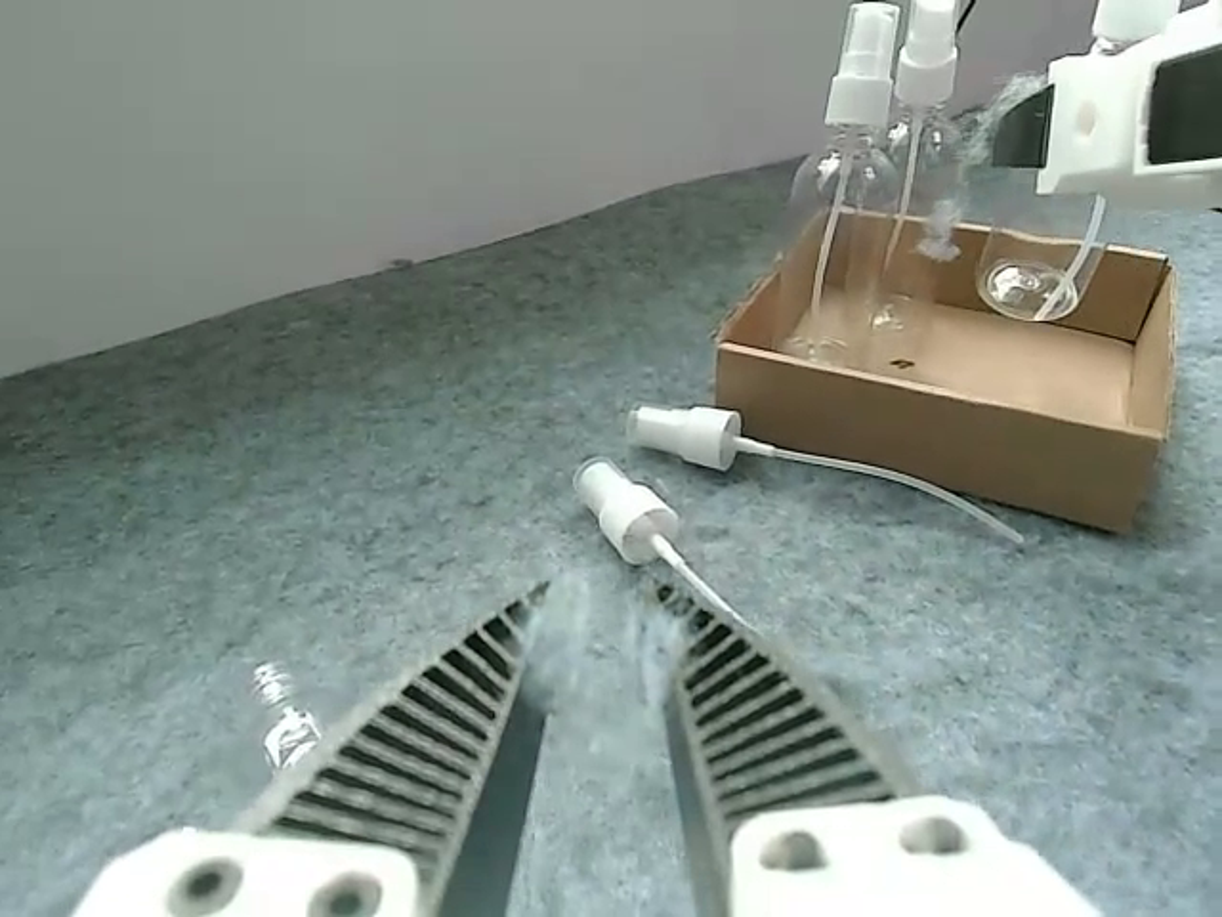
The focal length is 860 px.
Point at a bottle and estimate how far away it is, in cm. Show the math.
Pixel: (846, 190)
Endpoints: (799, 171), (898, 192)
Size in the image = sqrt((898 - 799)**2 + (192 - 171)**2) = 101 px
Real size ~ 4.0 cm
Distance from the camera = focal length * real size / size in the image = 860 * 4.0 / 101 = 34.1 cm
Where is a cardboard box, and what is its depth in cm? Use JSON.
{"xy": [1045, 419], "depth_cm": 28.5}
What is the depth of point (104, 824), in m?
0.23
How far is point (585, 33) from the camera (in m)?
0.48
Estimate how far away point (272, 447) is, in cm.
35.5
